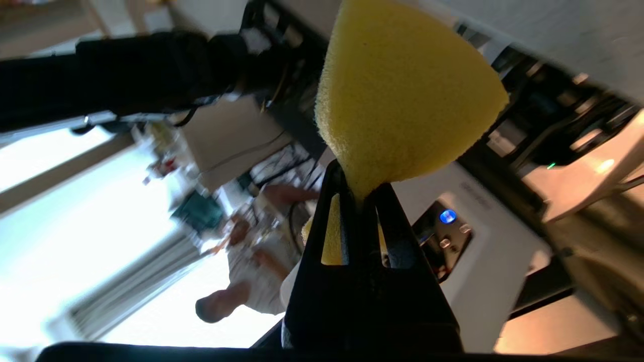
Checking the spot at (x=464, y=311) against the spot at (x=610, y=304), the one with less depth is the spot at (x=464, y=311).
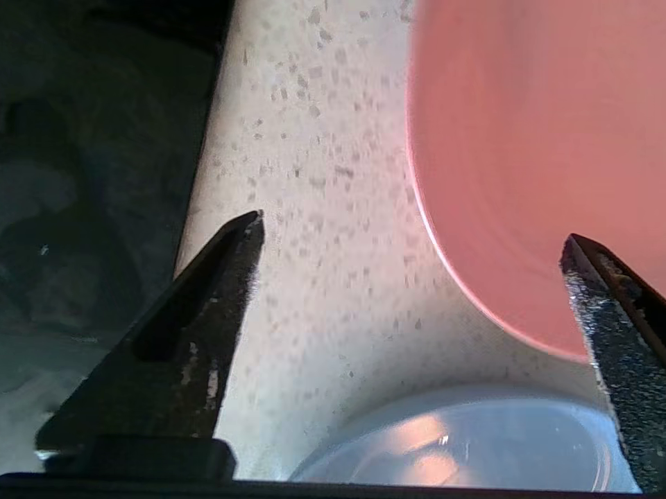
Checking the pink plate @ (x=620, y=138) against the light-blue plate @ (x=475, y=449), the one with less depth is the pink plate.
